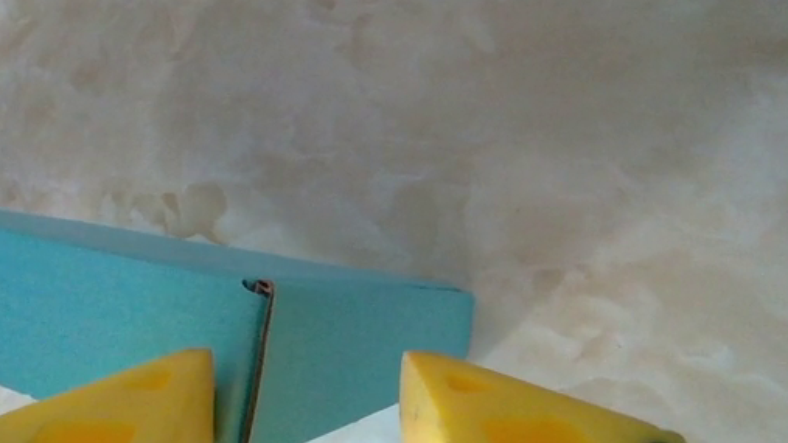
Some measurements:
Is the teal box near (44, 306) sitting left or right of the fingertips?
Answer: left
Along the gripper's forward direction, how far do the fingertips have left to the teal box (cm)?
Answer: ~2.9 centimeters
